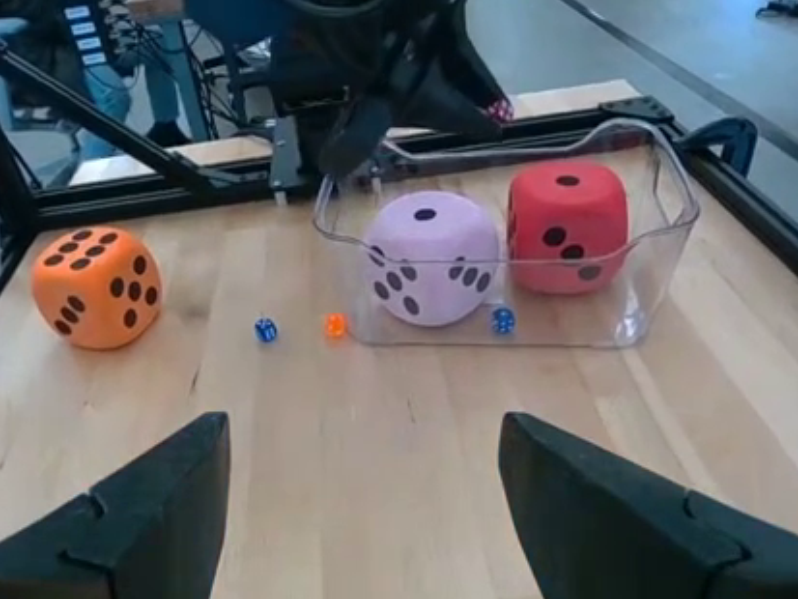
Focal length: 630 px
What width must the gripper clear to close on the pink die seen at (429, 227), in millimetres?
Approx. 100mm.
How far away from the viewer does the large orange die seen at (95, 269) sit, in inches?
Approx. 19.9in.
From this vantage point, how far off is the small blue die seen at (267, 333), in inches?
Approx. 20.7in.
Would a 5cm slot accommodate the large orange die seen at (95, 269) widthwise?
No.
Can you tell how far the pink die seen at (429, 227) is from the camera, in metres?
Approx. 0.471m.
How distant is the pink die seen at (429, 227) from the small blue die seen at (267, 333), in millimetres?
Approx. 159mm.
